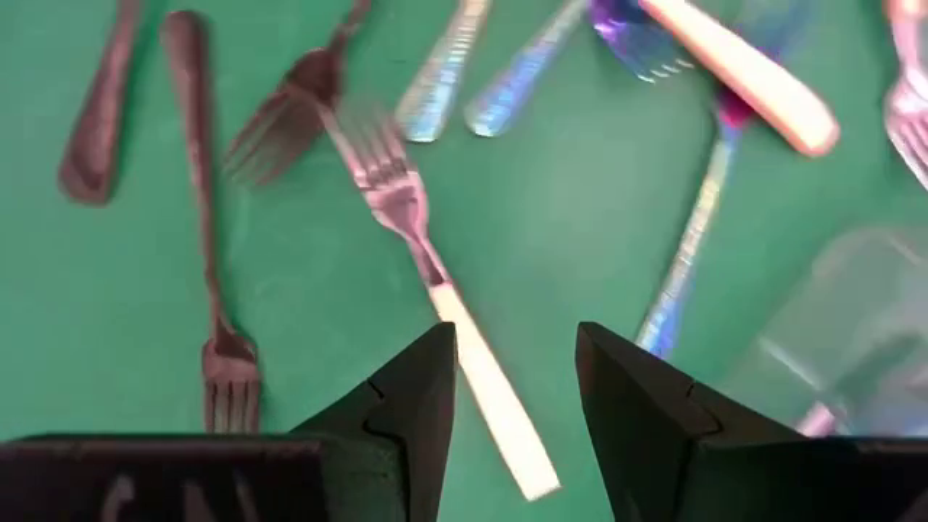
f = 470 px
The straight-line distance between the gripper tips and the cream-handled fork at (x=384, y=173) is 13.2 cm.
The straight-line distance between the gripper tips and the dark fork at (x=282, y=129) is 15.9 cm.
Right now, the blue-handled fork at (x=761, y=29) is 21.9 cm from the gripper tips.
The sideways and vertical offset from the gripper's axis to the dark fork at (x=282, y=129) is 9.3 cm left and 3.8 cm up.
